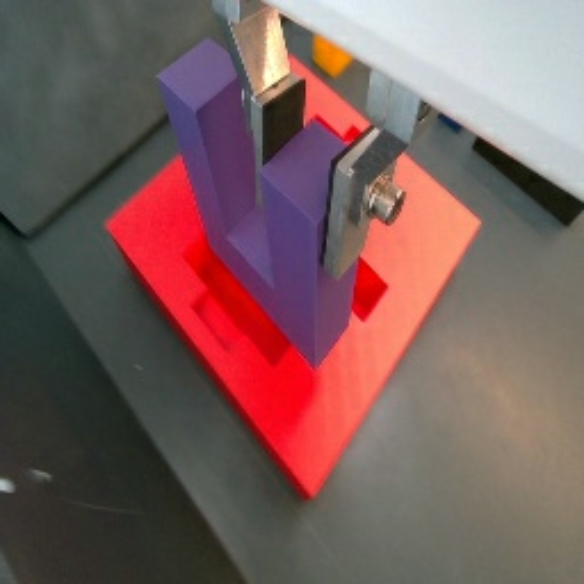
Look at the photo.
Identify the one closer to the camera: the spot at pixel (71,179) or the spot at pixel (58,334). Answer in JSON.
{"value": "spot at pixel (58,334)"}

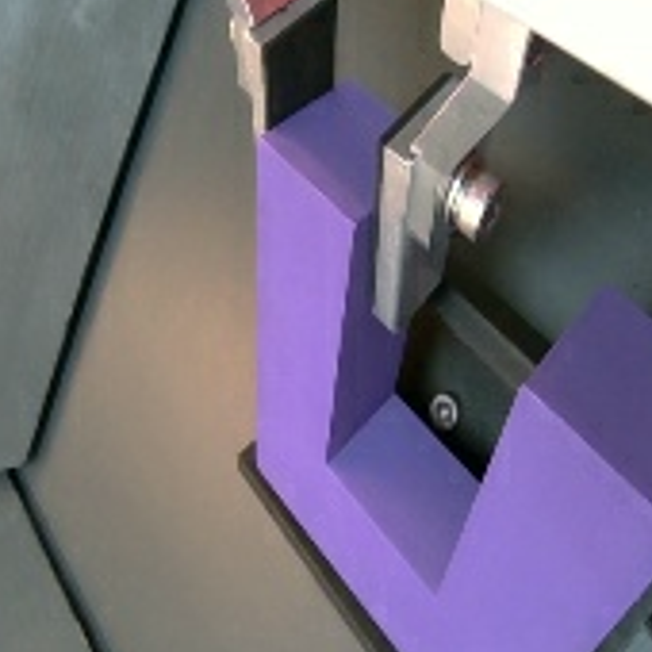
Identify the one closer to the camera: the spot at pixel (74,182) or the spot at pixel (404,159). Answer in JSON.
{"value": "spot at pixel (404,159)"}

